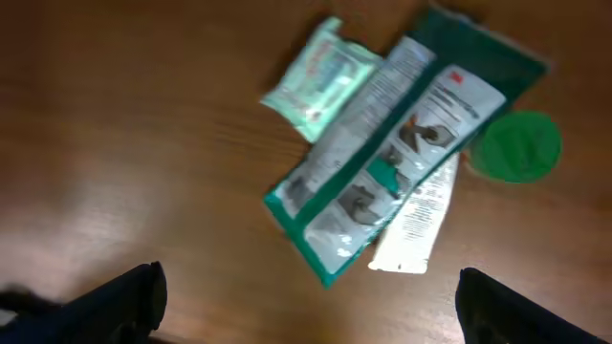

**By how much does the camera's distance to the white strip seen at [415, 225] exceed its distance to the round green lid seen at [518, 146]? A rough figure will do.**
75 millimeters

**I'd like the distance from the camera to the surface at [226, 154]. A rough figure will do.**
418 millimeters

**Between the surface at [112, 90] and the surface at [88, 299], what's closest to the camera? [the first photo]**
the surface at [88, 299]

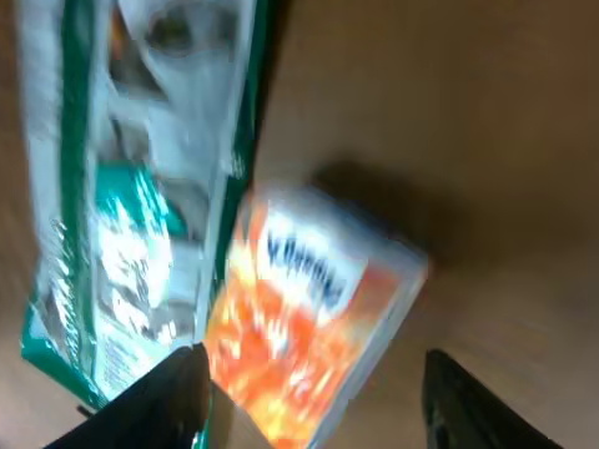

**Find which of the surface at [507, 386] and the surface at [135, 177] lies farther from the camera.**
the surface at [135, 177]

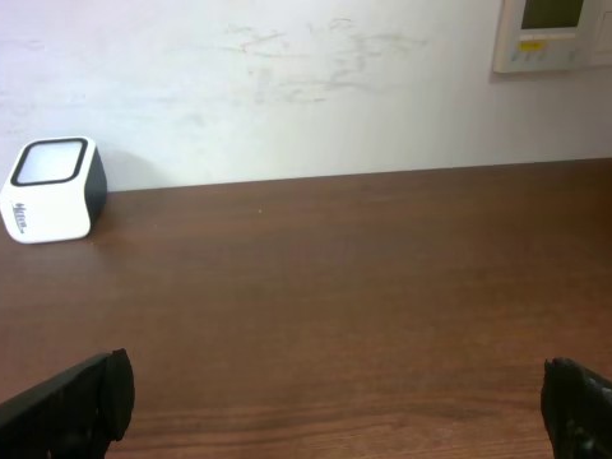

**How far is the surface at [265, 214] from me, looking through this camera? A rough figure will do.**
539 millimeters

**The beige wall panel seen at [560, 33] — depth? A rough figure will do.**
563 millimeters

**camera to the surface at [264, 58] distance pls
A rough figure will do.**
554 millimeters

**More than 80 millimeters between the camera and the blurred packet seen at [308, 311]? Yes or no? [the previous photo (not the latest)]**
yes

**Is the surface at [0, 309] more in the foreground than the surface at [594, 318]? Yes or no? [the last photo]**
no

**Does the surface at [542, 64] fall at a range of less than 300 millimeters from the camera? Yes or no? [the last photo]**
no

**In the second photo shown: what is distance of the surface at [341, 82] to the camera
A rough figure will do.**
128 millimeters

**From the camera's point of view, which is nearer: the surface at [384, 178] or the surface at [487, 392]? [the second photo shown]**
the surface at [487, 392]

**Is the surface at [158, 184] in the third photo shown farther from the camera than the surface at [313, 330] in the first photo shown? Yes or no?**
yes

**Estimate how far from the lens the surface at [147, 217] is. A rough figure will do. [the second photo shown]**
158 millimeters

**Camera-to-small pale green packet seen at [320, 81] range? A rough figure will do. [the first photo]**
351 millimeters

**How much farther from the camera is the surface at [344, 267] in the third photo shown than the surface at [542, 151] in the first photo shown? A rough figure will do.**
158 millimeters

